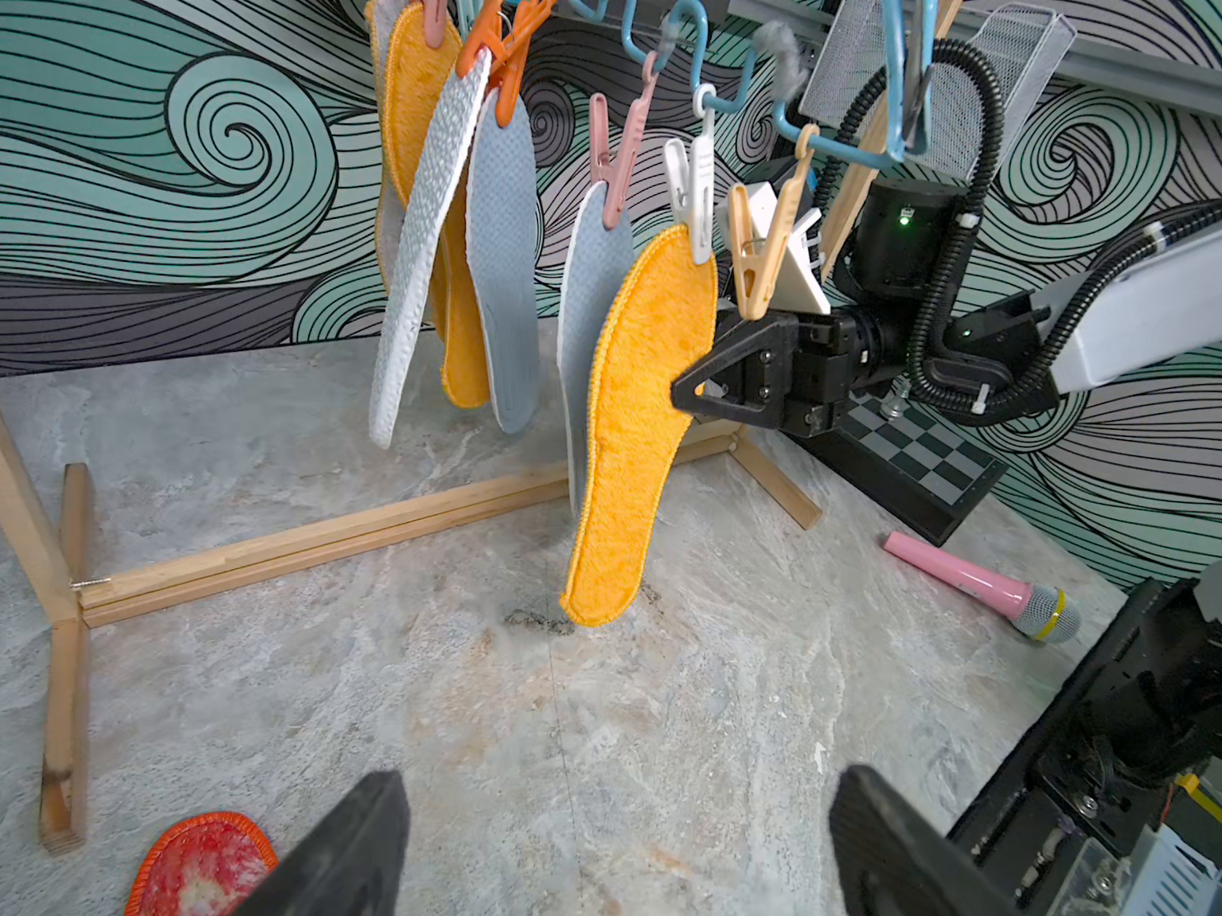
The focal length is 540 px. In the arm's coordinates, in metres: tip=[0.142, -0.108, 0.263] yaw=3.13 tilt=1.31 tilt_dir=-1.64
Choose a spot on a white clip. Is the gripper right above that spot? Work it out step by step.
White clip: pixel (700, 192)
Going straight down, the gripper lands: below the image
Error right in the image ≈ 0.040 m
Error up in the image ≈ 0.267 m
Image right, in the arm's axes = (cos(yaw), sin(yaw)) = (cos(3.13), sin(3.13)) = (-1.000, 0.012)
Image up, in the arm's axes = (-sin(yaw), cos(yaw)) = (-0.012, -1.000)
Move = error right × image right + error up × image up = 0.040 × (-1.000, 0.012) + 0.267 × (-0.012, -1.000) = (-0.043, -0.267) m
New position = tip + move = (0.142, -0.108) + (-0.043, -0.267) = (0.099, -0.375) m
Length of the move = √((-0.043)² + (-0.267)²) = 0.270 m
Lined up (within 0.02 m)? 0.270 ≥ 0.02, so no
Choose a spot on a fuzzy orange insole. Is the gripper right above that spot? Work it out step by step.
Fuzzy orange insole: pixel (632, 430)
Going straight down, the gripper lands: below the image
Error right in the image ≈ 0.028 m
Error up in the image ≈ 0.221 m
Image right, in the arm's axes = (cos(yaw), sin(yaw)) = (cos(3.13), sin(3.13)) = (-1.000, 0.012)
Image up, in the arm's axes = (-sin(yaw), cos(yaw)) = (-0.012, -1.000)
Move = error right × image right + error up × image up = 0.028 × (-1.000, 0.012) + 0.221 × (-0.012, -1.000) = (-0.031, -0.221) m
New position = tip + move = (0.142, -0.108) + (-0.031, -0.221) = (0.111, -0.329) m
Length of the move = √((-0.031)² + (-0.221)²) = 0.223 m
Lined up (within 0.02 m)? 0.223 ≥ 0.02, so no
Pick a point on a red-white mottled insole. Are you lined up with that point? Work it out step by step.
Red-white mottled insole: pixel (193, 875)
Going straight down, the gripper lands: below the image
Error right in the image ≈ -0.168 m
Error up in the image ≈ 0.041 m
Image right, in the arm's axes = (cos(yaw), sin(yaw)) = (cos(3.13), sin(3.13)) = (-1.000, 0.012)
Image up, in the arm's axes = (-sin(yaw), cos(yaw)) = (-0.012, -1.000)
Move = error right × image right + error up × image up = -0.168 × (-1.000, 0.012) + 0.041 × (-0.012, -1.000) = (0.168, -0.043) m
New position = tip + move = (0.142, -0.108) + (0.168, -0.043) = (0.310, -0.151) m
Length of the move = √(0.168² + (-0.043)²) = 0.173 m
Lined up (within 0.02 m)? 0.173 ≥ 0.02, so no
